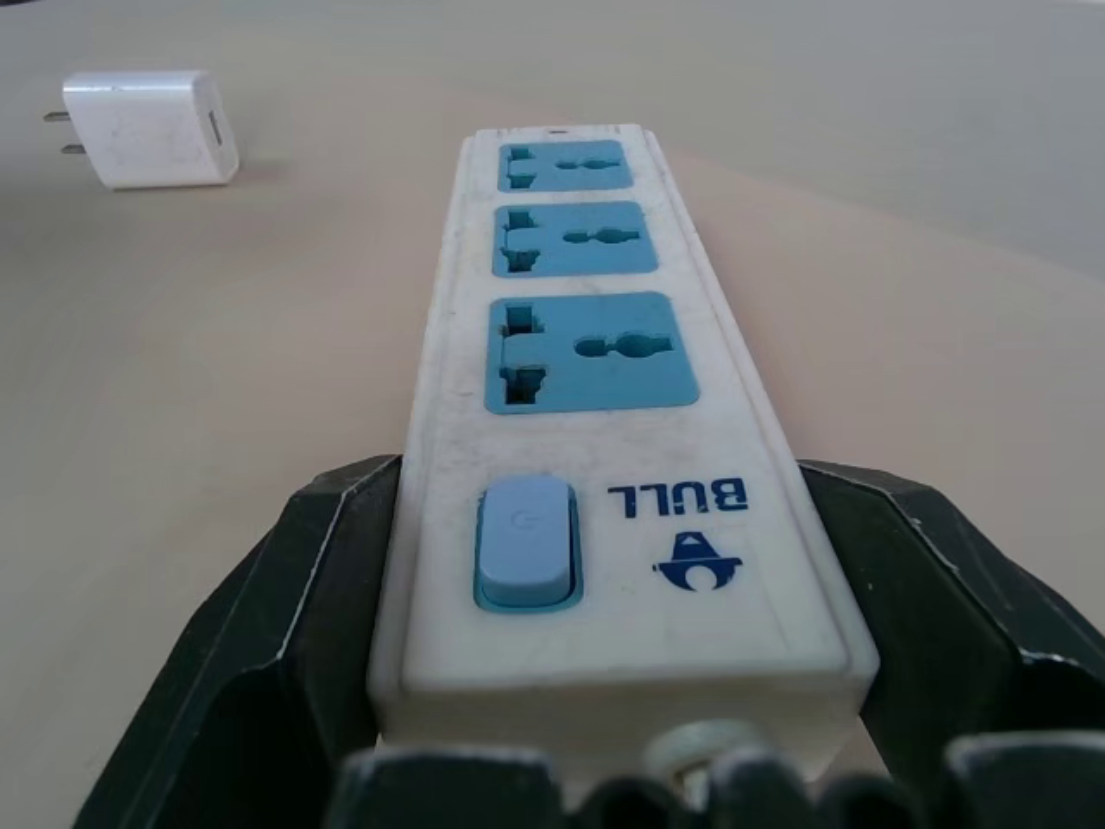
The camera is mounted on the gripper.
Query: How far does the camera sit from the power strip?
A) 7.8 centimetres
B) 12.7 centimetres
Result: A
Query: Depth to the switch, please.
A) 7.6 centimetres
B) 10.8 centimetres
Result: A
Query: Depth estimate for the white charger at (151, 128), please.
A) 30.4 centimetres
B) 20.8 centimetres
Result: B
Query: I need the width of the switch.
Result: 1.0 centimetres
